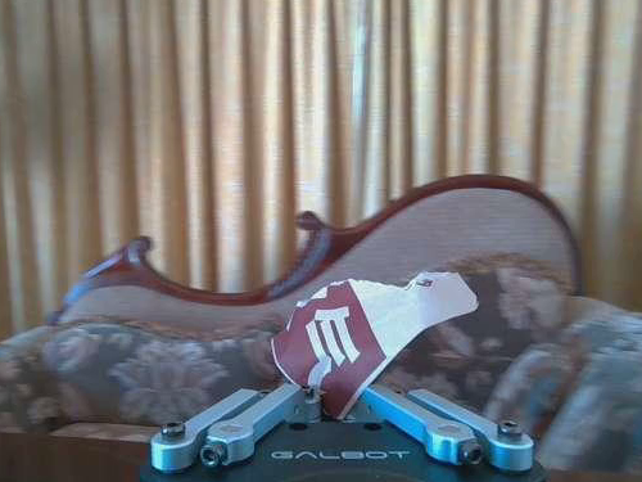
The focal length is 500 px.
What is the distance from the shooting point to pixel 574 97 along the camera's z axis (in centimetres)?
200.1

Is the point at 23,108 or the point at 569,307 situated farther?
the point at 23,108

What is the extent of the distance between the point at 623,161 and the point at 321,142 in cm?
117.5

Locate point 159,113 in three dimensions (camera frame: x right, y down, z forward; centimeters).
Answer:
(-68.4, -54.0, 212.7)

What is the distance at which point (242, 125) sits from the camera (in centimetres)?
208.8

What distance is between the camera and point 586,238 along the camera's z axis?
79.68 inches

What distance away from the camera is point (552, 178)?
203.9 cm

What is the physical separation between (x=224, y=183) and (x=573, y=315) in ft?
4.615

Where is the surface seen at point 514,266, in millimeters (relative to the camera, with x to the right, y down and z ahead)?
(482, 65, 1273)

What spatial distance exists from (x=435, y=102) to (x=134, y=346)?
146.8 centimetres

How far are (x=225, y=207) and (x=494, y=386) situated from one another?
4.342 feet

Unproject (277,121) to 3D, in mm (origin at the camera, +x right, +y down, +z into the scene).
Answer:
(-177, -489, 2080)

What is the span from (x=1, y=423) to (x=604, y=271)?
212.6cm

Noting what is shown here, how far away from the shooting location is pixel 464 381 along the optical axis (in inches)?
48.47

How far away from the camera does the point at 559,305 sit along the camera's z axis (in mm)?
1259

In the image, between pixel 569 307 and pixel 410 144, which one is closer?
pixel 569 307

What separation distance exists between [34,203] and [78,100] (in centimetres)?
50.5

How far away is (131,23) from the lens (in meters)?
2.109

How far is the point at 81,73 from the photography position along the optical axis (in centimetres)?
214.2

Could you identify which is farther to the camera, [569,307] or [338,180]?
[338,180]

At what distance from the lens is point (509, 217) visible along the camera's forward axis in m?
1.471
